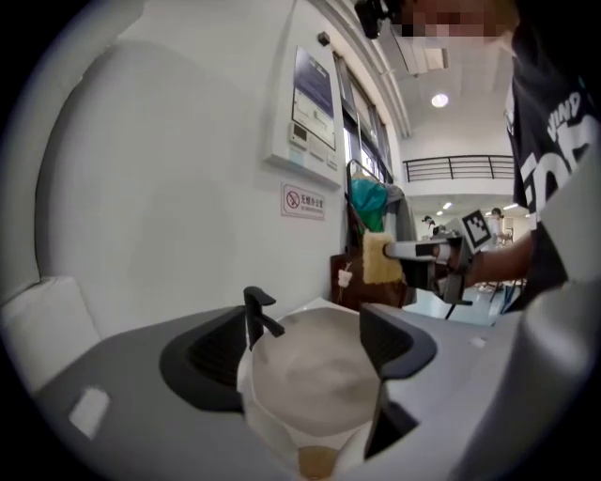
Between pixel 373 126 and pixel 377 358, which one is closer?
pixel 377 358

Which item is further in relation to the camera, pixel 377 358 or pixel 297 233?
pixel 297 233

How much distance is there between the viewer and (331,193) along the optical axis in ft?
2.283

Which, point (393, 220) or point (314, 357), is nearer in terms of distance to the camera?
point (314, 357)

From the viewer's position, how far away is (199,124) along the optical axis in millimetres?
258

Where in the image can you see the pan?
(315, 377)

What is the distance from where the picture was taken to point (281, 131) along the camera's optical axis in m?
0.405

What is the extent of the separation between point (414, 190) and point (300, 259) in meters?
4.794

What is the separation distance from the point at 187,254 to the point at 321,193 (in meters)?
0.570

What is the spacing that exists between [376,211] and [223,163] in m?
0.790

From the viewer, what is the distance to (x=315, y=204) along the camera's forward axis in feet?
2.003

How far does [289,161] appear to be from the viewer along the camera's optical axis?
43.9 centimetres

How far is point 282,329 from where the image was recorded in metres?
0.255

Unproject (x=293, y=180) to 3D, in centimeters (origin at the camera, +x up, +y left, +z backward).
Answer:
(22.1, 3.1, -51.4)

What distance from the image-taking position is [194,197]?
28.2 centimetres

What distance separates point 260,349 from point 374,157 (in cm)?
298.0

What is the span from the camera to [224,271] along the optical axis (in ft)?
1.135

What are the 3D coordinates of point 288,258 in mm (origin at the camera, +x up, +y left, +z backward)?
(-73, 47, -515)
